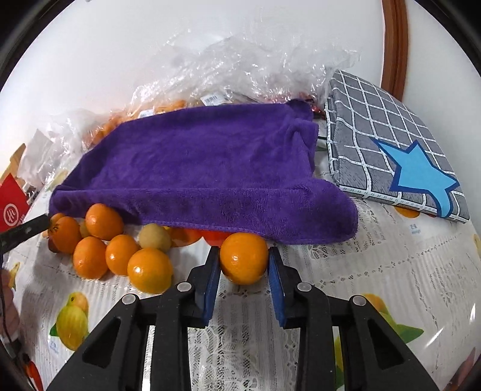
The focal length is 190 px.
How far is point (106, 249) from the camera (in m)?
0.119
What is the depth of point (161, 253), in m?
0.119
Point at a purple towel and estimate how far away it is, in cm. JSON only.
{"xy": [229, 167], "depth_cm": 20.7}
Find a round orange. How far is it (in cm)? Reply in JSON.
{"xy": [244, 254], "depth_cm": 10.3}
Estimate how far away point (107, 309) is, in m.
0.104
